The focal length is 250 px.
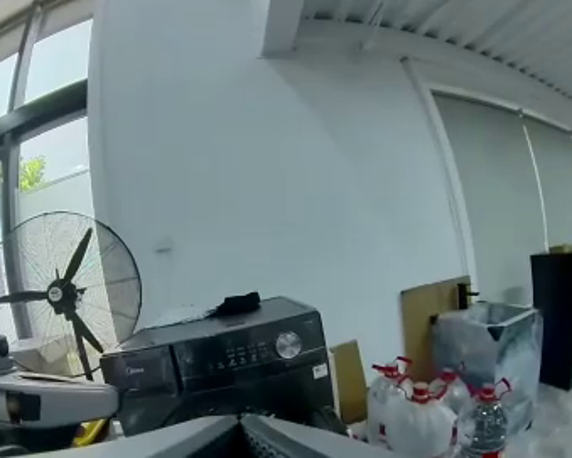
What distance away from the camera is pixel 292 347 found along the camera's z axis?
0.579 m

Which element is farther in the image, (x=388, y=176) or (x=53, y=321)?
(x=388, y=176)

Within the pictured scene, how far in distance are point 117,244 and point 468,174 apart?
8.604ft

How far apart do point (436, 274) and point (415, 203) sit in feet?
1.607

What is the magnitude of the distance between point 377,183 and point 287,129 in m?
0.644

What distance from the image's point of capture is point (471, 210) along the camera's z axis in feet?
6.549

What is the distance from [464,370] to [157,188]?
1.966 m

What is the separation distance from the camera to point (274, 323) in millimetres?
598

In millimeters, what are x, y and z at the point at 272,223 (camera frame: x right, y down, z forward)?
(-75, -30, 1462)

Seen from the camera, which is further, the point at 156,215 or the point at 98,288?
the point at 156,215

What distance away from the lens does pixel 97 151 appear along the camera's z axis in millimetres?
1337

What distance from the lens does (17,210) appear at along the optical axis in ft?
4.691

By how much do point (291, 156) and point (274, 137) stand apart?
152 mm

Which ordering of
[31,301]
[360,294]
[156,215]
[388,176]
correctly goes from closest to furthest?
[31,301] → [156,215] → [360,294] → [388,176]

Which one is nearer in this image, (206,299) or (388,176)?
(206,299)

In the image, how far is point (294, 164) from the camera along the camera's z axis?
155.9 cm

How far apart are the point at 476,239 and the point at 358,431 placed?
176.8cm

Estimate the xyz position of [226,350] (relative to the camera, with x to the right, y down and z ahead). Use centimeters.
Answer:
(-13.9, 29.0, 55.3)

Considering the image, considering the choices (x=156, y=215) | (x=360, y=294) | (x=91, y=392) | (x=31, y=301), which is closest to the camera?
(x=91, y=392)

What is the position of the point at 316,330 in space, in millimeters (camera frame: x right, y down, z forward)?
(84, 255, 621)

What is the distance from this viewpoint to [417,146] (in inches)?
70.84

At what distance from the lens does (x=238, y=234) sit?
1412mm

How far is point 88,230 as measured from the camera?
39.74 inches
